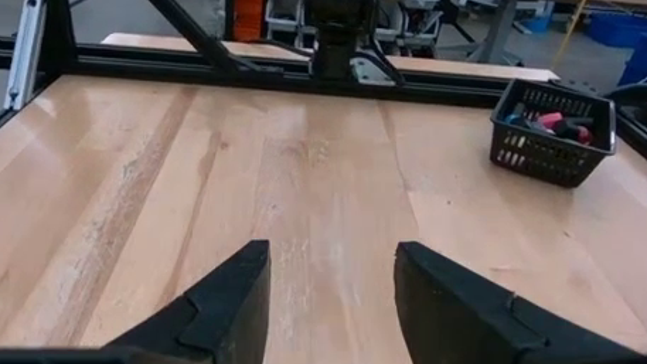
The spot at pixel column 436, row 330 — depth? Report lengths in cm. The camera is separated from the spot at pixel column 436, row 330 by 8.3 centimeters.
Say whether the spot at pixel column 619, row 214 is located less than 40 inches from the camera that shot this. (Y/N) Y
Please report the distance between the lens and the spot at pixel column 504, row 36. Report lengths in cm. The spot at pixel column 504, row 36 lies at roughly 246.7 centimeters from the camera.
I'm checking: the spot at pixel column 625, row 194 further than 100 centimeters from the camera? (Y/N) N
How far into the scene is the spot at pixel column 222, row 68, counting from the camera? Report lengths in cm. Looking through the camera, the spot at pixel column 222, row 68 is about 59.2 centimeters away.
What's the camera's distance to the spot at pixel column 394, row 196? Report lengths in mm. Relative to the camera, the spot at pixel column 394, row 196 sits at a depth of 434 millimeters.
